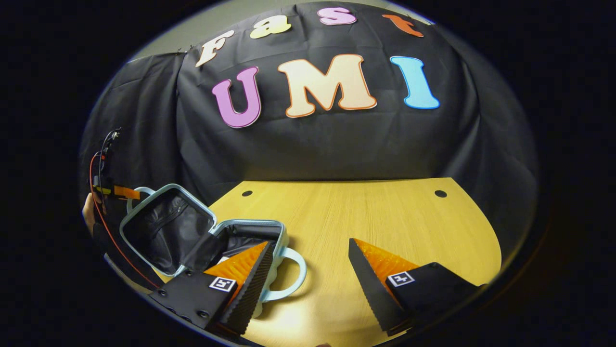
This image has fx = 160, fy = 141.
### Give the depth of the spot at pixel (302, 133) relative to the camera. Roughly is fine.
60 centimetres

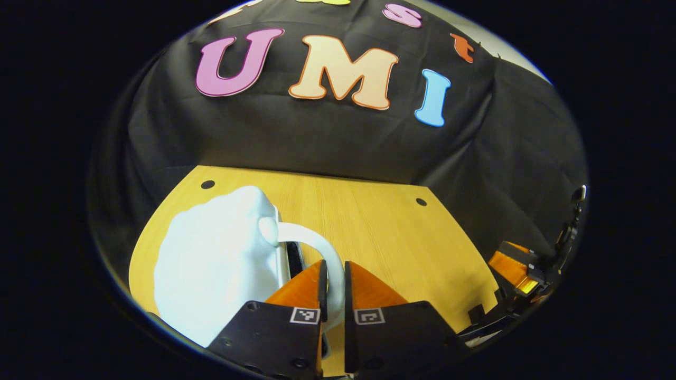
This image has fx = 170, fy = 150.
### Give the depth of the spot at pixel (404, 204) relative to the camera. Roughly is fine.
61 centimetres

